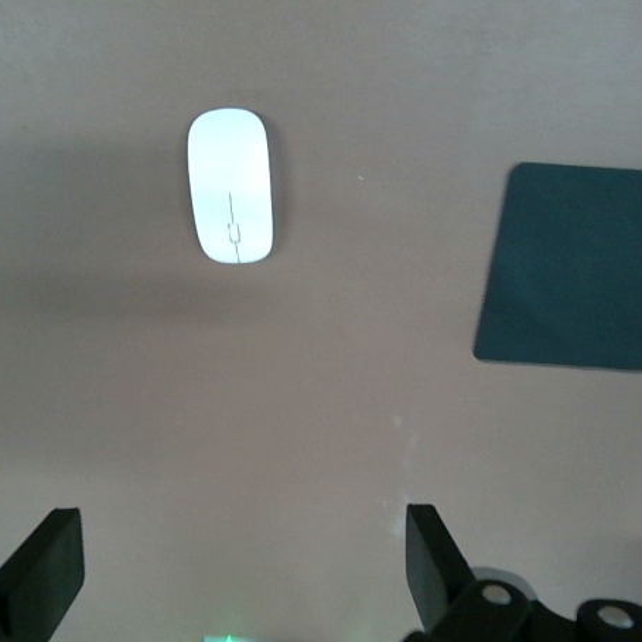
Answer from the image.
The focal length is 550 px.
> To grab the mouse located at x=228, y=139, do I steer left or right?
I'd say left.
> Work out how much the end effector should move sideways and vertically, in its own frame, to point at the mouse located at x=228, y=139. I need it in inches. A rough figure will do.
Shift 1 inch to the left and 6 inches up.
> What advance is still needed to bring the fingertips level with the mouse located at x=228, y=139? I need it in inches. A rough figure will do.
9 inches in the pointing direction.
